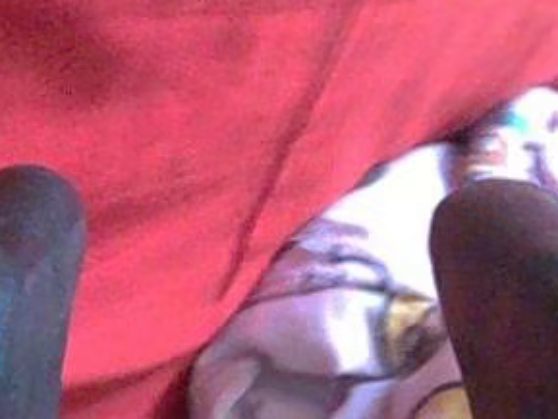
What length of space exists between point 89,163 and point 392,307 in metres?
0.26

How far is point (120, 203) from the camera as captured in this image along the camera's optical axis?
20.0cm

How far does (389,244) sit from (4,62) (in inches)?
12.67

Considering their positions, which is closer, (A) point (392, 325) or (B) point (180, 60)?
(B) point (180, 60)

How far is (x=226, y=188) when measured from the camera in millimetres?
250

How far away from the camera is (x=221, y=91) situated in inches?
7.83

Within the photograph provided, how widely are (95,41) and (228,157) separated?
0.09 metres

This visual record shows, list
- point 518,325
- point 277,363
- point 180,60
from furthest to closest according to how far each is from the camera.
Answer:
point 277,363
point 180,60
point 518,325

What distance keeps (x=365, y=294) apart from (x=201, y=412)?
0.10 m

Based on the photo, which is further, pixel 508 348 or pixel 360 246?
pixel 360 246

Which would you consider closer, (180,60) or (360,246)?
(180,60)

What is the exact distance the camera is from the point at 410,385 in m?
0.39

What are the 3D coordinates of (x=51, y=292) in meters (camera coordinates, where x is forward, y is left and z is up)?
(0.083, 0.025, -0.009)

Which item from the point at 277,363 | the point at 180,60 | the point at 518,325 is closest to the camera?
the point at 518,325

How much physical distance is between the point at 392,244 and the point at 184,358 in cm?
13.7

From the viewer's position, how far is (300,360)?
401mm

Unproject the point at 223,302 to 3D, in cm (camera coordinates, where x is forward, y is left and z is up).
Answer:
(34.9, 2.6, -4.1)

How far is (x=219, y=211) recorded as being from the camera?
25.8 cm

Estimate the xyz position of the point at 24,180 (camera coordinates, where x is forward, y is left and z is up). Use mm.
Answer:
(98, 33, 4)

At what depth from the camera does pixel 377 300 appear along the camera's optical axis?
1.342 feet

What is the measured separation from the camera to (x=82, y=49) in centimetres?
14.7

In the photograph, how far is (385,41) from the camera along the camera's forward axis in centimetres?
26.8

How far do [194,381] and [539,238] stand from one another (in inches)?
13.41
